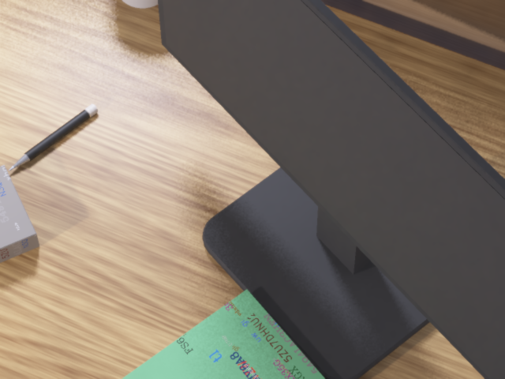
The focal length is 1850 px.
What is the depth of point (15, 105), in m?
1.896
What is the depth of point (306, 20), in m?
1.488
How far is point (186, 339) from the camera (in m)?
1.752
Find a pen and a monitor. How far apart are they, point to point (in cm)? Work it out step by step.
Pen: at (57, 135), depth ≈ 186.8 cm
Monitor: at (359, 185), depth ≈ 161.0 cm
Offset across the image ≈ 29.5 cm
Depth offset = 186.8 − 161.0 = 25.8 cm
Distance = √(offset across the image² + depth offset²) = √(29.5² + 25.8²) = 39.2 cm
